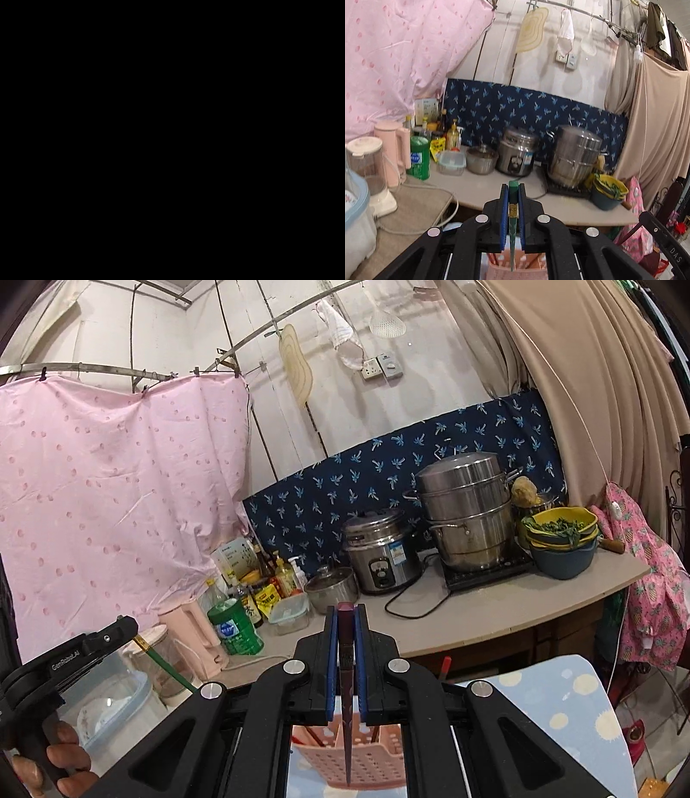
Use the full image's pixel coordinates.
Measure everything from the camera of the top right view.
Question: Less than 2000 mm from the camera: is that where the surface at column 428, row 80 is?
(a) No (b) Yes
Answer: b

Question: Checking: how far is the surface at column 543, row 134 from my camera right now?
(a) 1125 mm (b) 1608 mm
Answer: a

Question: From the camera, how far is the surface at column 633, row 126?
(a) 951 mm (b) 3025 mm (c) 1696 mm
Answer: a

